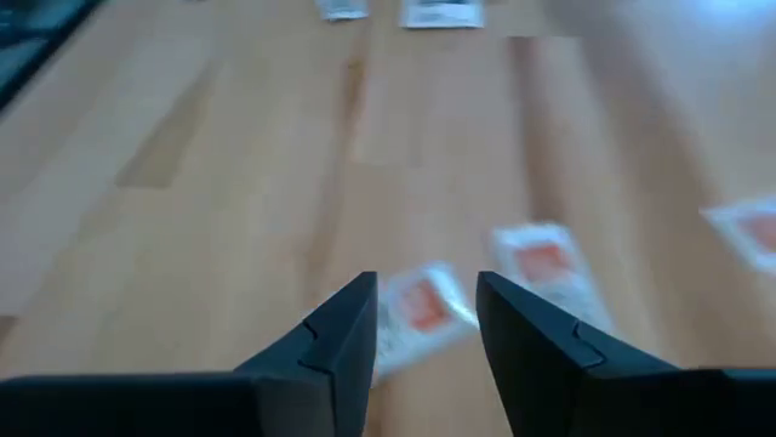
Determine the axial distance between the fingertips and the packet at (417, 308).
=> About 0.042 m along the axis.
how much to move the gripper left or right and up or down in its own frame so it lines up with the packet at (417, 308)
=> Move 0.001 m left and 0.035 m down.
